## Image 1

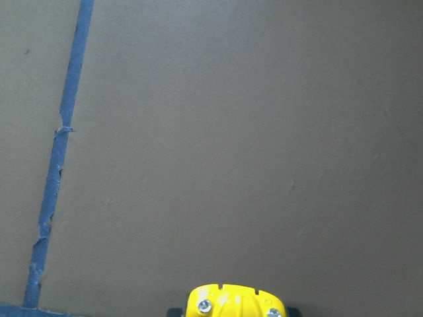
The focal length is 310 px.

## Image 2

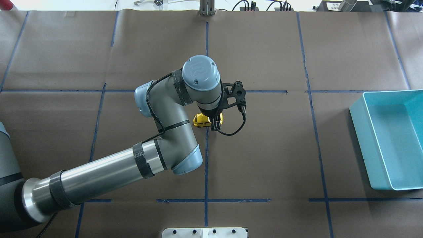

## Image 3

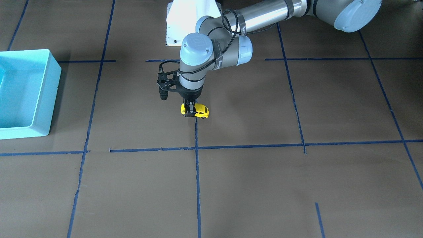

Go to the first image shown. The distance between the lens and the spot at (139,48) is 8.9 inches.
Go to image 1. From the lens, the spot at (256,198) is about 8.2 inches away.
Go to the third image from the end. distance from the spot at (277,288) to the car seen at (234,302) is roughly 2.7 inches
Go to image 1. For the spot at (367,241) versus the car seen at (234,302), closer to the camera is the car seen at (234,302).
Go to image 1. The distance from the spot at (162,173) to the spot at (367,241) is 5.7 inches.
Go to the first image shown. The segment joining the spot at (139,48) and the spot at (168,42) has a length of 0.8 inches.
